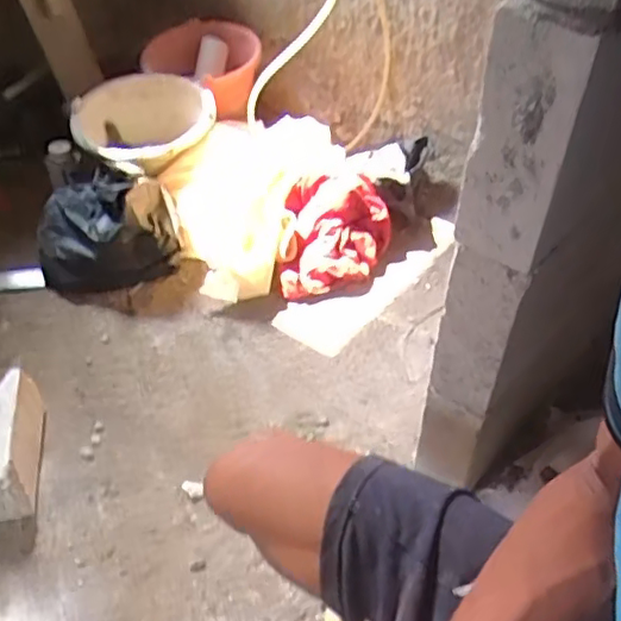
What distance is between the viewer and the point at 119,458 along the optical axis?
3.041ft

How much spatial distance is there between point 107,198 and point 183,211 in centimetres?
17.8

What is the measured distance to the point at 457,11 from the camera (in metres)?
1.169

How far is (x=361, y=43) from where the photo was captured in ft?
4.449

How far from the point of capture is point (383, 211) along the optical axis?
1.180 meters

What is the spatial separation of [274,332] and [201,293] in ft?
0.475

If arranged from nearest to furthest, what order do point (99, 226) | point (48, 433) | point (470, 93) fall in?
point (48, 433) < point (99, 226) < point (470, 93)

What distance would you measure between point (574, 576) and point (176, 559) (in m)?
0.579

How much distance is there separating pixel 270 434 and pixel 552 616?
0.636m

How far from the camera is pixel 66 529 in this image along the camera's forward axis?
0.854 m

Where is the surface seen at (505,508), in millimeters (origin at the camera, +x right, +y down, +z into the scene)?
(244, 249, 825)

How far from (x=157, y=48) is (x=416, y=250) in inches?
26.89

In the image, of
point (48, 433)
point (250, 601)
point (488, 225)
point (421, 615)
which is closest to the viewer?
point (421, 615)

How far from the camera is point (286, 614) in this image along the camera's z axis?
0.769 meters

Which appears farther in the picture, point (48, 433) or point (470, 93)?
point (470, 93)

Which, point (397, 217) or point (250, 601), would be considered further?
point (397, 217)

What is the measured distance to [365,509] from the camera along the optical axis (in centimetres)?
54.0

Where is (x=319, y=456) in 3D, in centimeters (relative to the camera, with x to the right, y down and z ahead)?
(0.8, 13.6, 61.7)

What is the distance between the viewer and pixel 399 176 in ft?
3.990

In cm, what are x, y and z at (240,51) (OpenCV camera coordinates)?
(-15.1, -56.2, 147.5)

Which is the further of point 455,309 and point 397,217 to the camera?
point 397,217

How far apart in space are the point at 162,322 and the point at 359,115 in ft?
2.255

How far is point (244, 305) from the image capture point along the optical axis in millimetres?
1135
